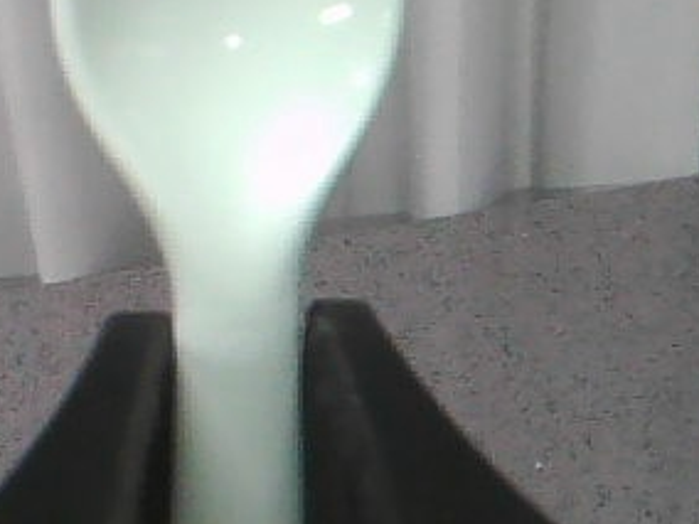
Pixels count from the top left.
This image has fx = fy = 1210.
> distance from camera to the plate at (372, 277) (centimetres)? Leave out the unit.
not in this picture
> Give the 3D distance separating the spot at (439, 429) and the spot at (495, 325). Use centimetres. Leave out the unit.
63.0
> Point to a spoon.
(225, 11)
